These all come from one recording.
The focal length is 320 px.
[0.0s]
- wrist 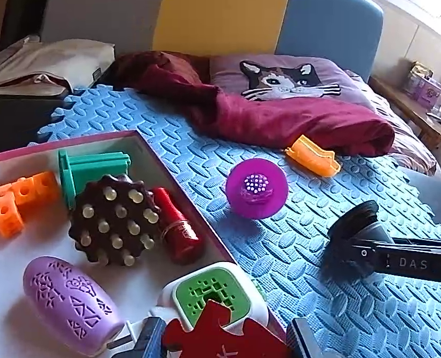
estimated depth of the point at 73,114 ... 0.391 m.
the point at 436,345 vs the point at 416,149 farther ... The point at 416,149.
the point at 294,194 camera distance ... 0.353 m.
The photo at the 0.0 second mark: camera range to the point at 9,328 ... 0.155 m.
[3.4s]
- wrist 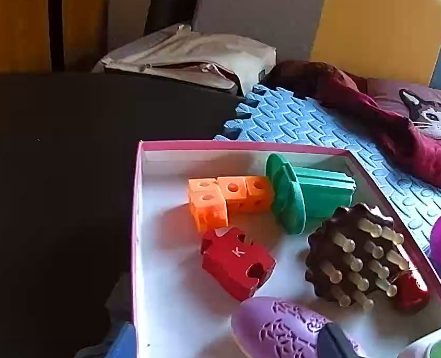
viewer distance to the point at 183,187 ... 0.251 m.
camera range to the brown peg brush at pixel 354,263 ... 0.157 m.
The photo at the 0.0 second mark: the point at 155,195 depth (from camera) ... 0.254 m.
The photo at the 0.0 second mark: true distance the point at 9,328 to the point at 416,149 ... 0.812 m.
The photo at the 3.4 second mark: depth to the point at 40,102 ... 0.403 m.
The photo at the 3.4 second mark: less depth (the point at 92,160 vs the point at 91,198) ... The point at 91,198.
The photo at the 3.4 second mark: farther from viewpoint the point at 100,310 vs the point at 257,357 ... The point at 100,310.
